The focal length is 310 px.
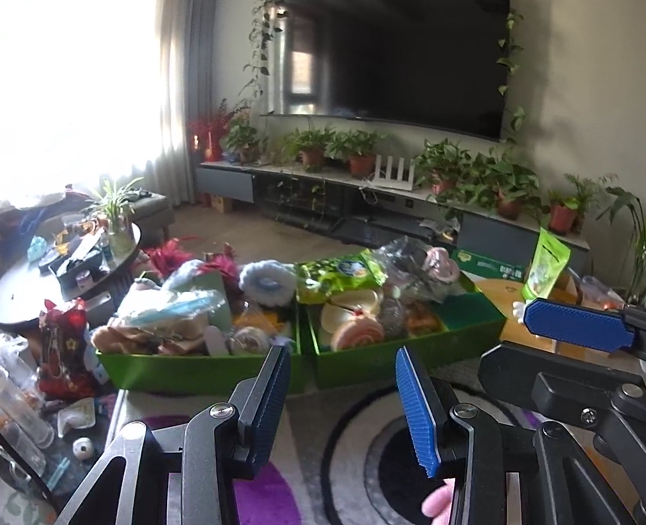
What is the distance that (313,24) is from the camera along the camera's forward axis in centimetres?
153.7

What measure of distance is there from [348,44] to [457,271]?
1.67m

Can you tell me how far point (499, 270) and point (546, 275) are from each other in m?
0.55

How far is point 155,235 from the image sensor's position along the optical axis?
1873 mm

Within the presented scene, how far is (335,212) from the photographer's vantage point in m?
1.81

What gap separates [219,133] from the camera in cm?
216.6

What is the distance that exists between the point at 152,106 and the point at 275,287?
250.7 cm

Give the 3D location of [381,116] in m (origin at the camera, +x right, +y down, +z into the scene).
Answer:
(0.321, -0.838, 1.577)

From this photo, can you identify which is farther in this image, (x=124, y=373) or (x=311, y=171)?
(x=311, y=171)

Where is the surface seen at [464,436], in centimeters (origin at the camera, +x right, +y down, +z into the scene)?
(3.6, 4.5, 6.4)

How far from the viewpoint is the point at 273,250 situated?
1.80m

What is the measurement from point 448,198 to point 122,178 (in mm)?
2397

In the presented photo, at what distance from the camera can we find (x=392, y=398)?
34.4 cm

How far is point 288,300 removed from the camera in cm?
39.9

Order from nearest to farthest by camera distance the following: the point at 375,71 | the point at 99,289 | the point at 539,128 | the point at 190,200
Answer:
the point at 99,289 < the point at 539,128 < the point at 375,71 < the point at 190,200

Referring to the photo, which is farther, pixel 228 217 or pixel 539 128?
pixel 228 217

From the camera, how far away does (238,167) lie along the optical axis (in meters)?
2.08

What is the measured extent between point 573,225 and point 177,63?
2.99m

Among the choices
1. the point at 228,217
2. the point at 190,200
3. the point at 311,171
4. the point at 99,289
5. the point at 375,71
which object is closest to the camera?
the point at 99,289

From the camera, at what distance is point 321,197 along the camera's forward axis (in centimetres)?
179.9

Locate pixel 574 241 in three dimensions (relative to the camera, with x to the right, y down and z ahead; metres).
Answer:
(1.176, -0.116, 1.080)

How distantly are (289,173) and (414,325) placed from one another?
1.64 m

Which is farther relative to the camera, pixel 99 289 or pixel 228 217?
pixel 228 217
